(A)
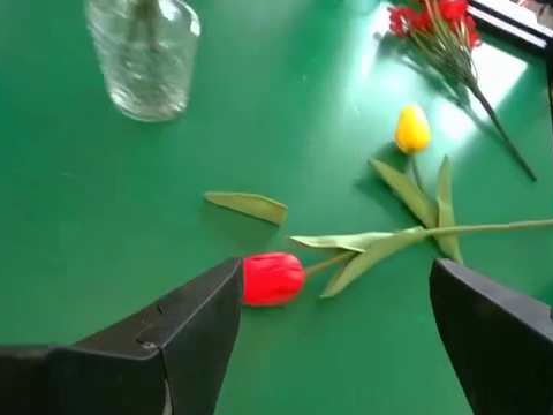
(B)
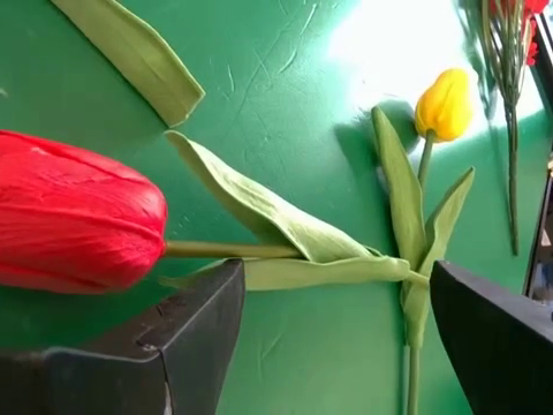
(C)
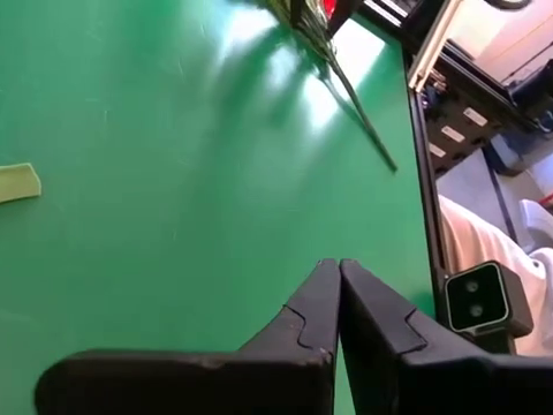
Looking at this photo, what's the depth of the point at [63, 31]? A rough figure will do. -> About 25 centimetres from the camera.
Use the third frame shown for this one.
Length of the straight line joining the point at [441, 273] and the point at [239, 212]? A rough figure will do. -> ~18 centimetres
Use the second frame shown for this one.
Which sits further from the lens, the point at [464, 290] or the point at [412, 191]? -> The point at [412, 191] sits farther back.
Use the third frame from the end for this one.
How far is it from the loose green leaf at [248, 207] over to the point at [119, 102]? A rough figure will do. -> Close to 14 centimetres.
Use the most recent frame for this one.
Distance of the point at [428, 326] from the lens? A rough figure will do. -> About 7 centimetres.
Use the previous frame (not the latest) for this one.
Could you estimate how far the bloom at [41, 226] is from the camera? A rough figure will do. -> Close to 8 centimetres.
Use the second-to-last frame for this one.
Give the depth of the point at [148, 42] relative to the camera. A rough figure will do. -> It's about 11 centimetres away.
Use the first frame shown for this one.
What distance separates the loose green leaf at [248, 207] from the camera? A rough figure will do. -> About 28 centimetres.
